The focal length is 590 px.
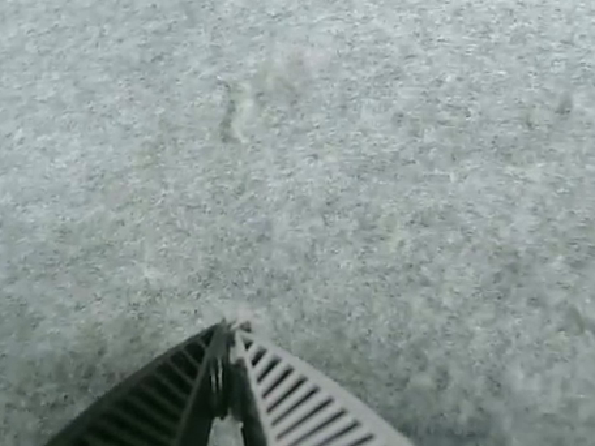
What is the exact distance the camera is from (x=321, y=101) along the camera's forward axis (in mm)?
281

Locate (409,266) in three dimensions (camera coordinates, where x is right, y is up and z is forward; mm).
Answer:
(41, -16, 218)

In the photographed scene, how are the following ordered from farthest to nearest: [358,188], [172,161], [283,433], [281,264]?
1. [172,161]
2. [358,188]
3. [281,264]
4. [283,433]

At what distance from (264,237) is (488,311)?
0.283ft

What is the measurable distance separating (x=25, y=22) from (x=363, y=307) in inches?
11.29

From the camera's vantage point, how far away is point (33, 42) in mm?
344

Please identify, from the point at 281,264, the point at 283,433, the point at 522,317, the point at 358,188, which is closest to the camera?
the point at 283,433

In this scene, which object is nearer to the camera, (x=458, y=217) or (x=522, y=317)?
(x=522, y=317)

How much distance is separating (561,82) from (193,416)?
0.777 ft

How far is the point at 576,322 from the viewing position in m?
0.198

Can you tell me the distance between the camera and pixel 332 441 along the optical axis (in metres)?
0.092

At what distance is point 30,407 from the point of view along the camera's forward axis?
0.197 metres

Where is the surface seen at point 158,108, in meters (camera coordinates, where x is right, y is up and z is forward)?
(-0.069, 0.057, 0.292)

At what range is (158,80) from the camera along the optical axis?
0.306 meters

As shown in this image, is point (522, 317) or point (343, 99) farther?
point (343, 99)

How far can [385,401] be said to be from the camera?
0.613ft

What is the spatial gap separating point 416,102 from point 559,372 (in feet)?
0.444

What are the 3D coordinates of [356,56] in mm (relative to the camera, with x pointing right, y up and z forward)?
(29, 83, 300)

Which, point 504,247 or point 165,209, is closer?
point 504,247

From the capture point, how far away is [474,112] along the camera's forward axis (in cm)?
26.6

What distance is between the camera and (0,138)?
0.953 feet

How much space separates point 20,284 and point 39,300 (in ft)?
0.043

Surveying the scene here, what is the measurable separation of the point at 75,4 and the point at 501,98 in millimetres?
260
